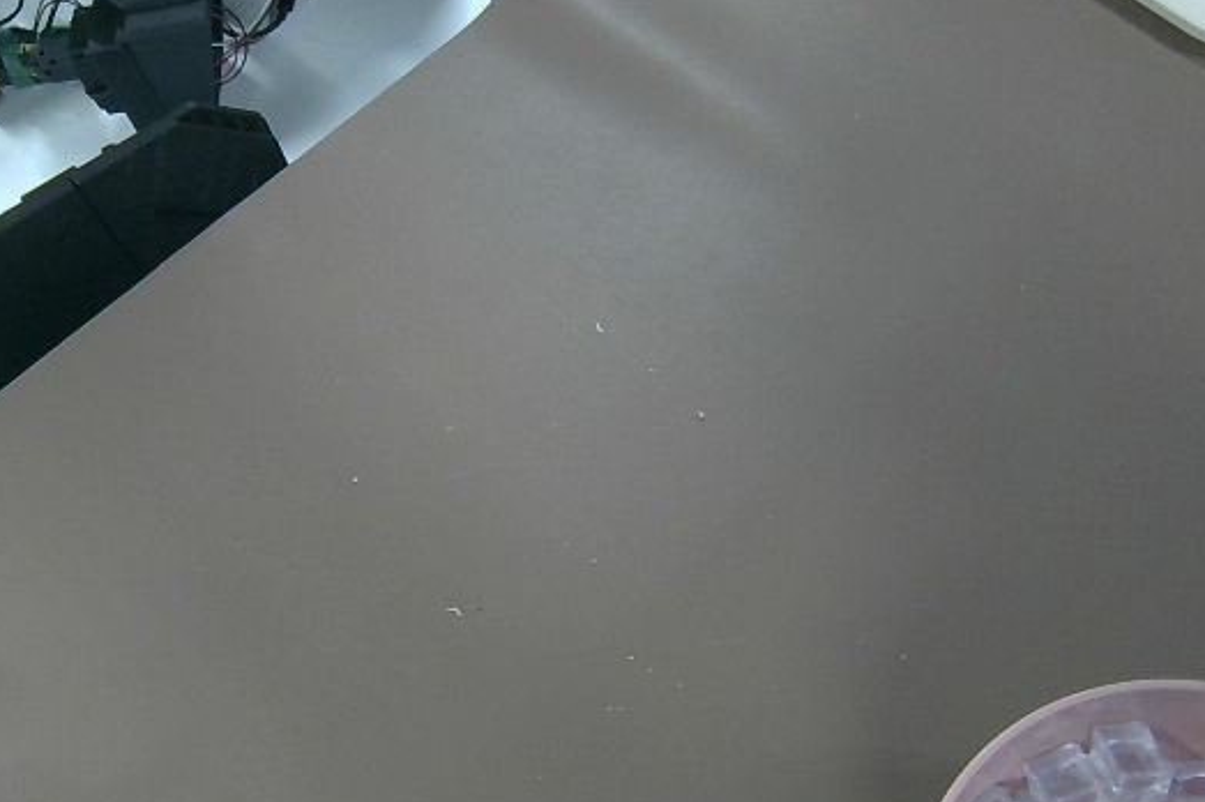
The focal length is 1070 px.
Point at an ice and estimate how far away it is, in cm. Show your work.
Pixel: (1127, 754)
Edges: (1102, 776), (1160, 749)
Size in pixels = √((1160 − 1102)² + (776 − 749)²) = 64 px
Actual size ≈ 2.3 cm
Distance = focal length × actual size / size in pixels = 1070 × 2.3 / 64 = 38.5 cm
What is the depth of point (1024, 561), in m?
0.488
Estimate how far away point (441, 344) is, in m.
0.556
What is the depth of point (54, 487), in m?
0.543
